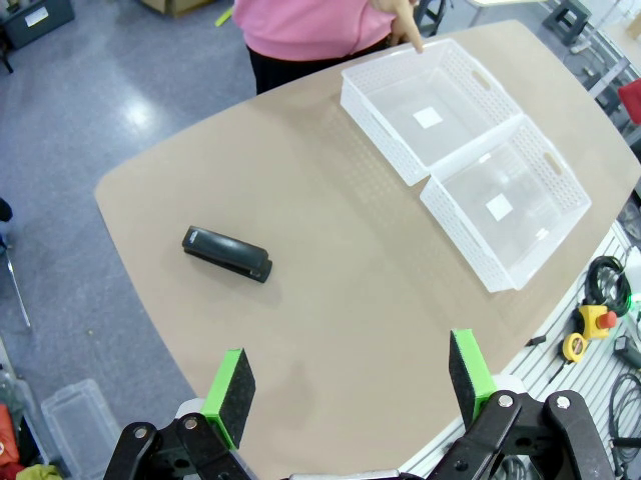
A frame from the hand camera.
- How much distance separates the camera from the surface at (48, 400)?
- 42.3 inches
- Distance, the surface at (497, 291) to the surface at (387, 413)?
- 10.3 inches
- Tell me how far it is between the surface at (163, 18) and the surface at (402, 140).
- 83.8 inches
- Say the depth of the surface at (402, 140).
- 19.9 inches
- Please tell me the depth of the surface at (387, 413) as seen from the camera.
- 17.8 inches
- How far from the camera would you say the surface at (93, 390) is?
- 44.7 inches
